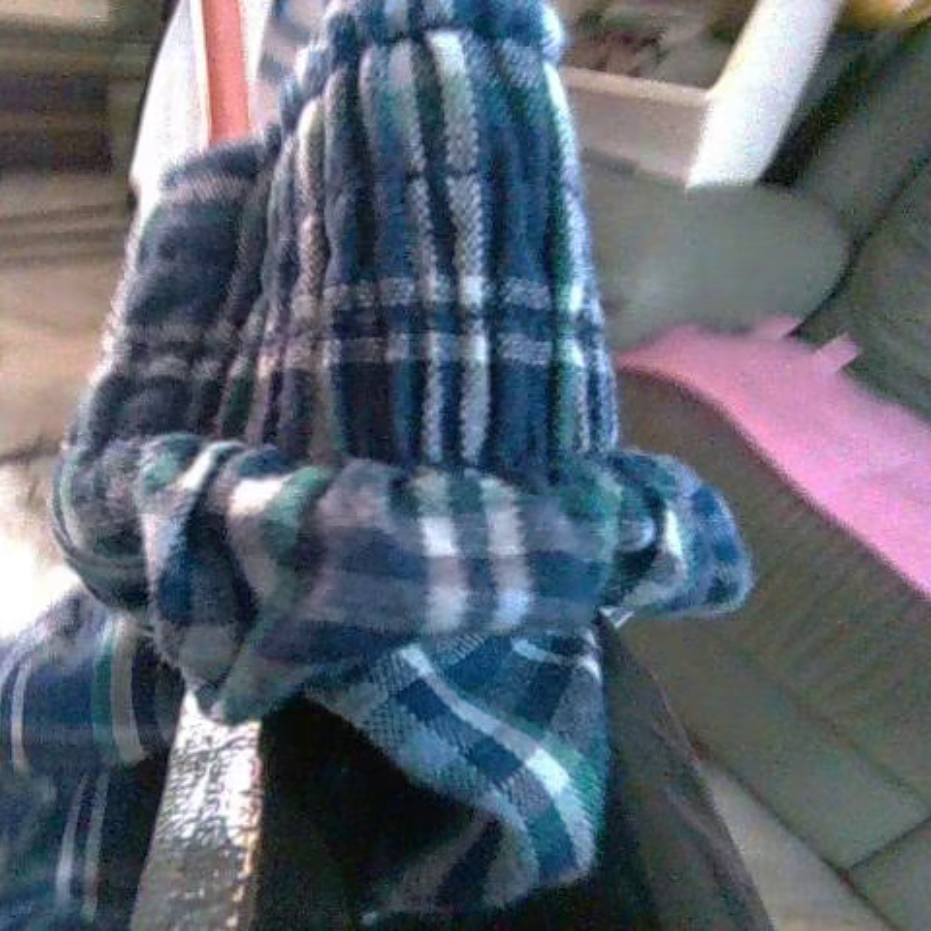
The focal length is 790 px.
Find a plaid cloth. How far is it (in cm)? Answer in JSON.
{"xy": [348, 485], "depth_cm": 6.1}
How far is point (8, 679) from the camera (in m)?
0.103
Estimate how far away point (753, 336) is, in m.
1.054
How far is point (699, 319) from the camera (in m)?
0.995
